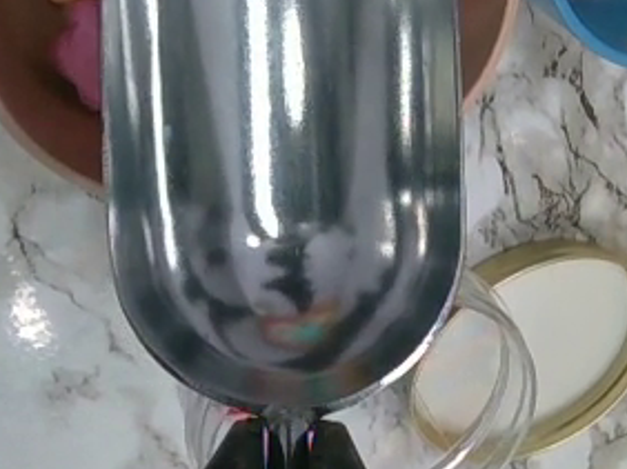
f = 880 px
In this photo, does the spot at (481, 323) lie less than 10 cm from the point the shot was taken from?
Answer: Nope
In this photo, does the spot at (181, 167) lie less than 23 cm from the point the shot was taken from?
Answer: Yep
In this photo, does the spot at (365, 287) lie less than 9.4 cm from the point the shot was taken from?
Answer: Nope
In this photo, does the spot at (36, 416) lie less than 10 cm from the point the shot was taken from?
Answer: Nope
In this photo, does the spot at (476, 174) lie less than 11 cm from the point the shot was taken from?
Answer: Nope
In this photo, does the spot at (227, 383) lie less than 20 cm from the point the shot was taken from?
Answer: Yep
